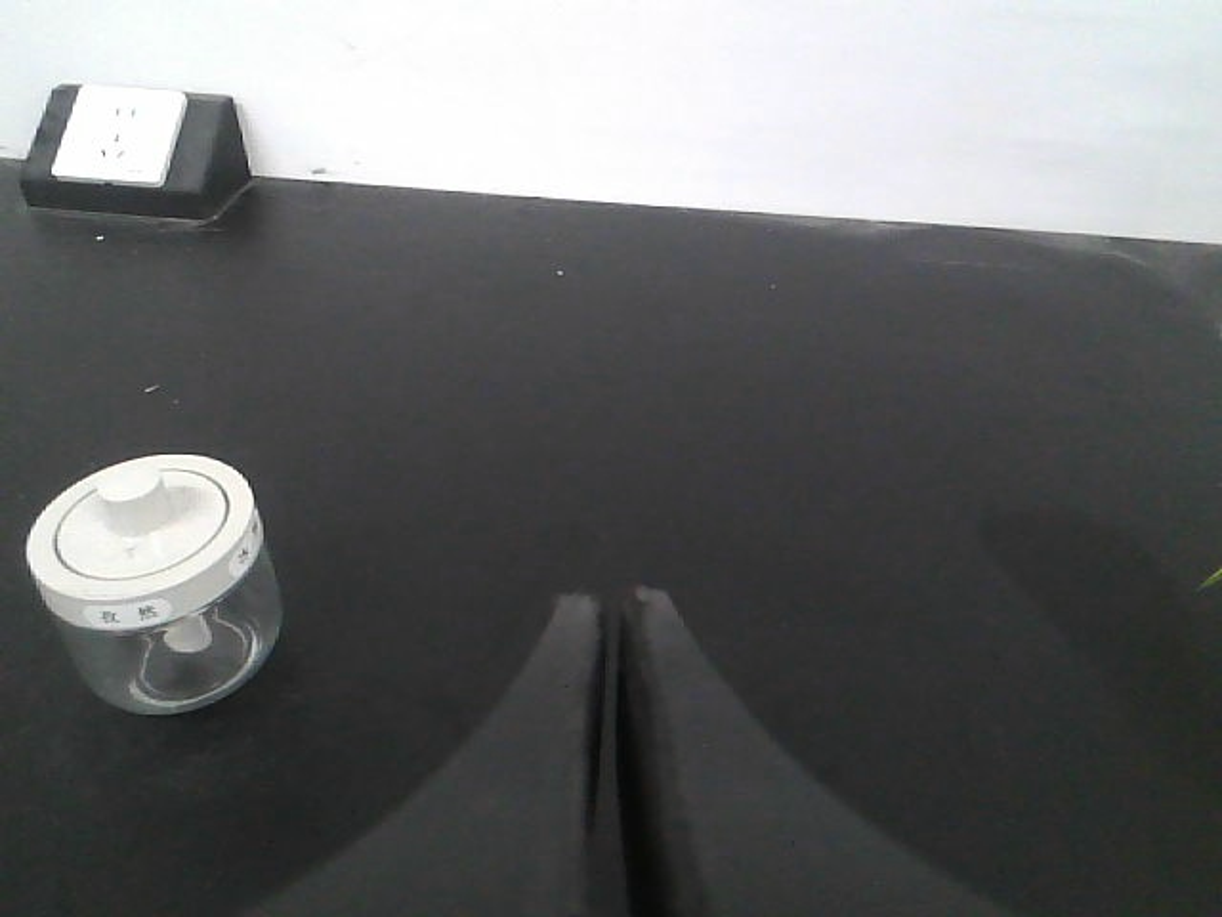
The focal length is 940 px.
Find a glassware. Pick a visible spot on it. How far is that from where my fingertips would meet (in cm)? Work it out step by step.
Where the fingertips would meet: at (608, 662), depth ~ 12.0 cm
Glassware: at (153, 583), depth ~ 33.6 cm
Forward = object depth - fingertip depth = 33.6 - 12.0 = 21.6 cm
Right of the fingertips ~ -16.1 cm
Down from the fingertips ~ 2.5 cm
Total distance = sqrt(forward**2 + right**2 + down**2) = sqrt(21.6**2 + (-16.1)**2 + 2.5**2) = 27.1 cm
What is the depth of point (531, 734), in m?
0.08
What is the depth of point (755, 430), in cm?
55.3
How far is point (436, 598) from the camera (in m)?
0.44
